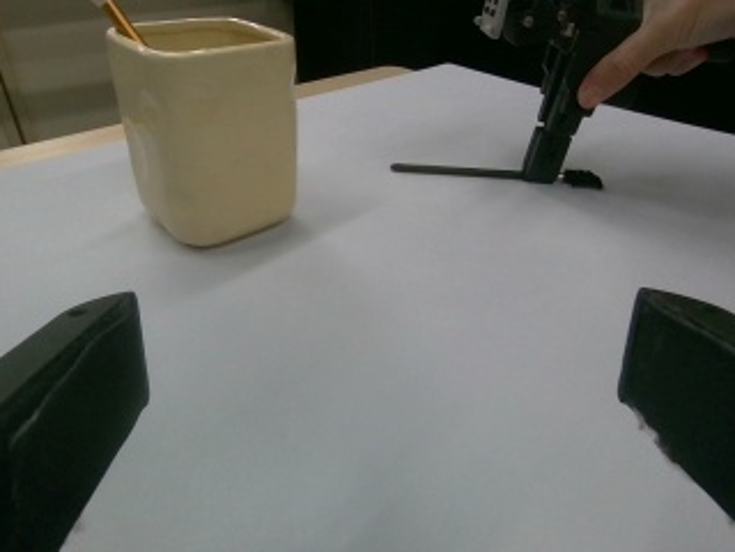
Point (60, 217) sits 12.1 inches from the camera.
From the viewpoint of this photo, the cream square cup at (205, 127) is 9.6 inches away.
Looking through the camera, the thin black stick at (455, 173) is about 15.6 inches away.
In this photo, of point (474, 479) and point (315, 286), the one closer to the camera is point (474, 479).
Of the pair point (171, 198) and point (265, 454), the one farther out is point (171, 198).
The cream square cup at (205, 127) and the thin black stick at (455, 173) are 8.4 inches apart.
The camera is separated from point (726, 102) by 37.0 inches.
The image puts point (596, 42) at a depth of 12.5 inches.
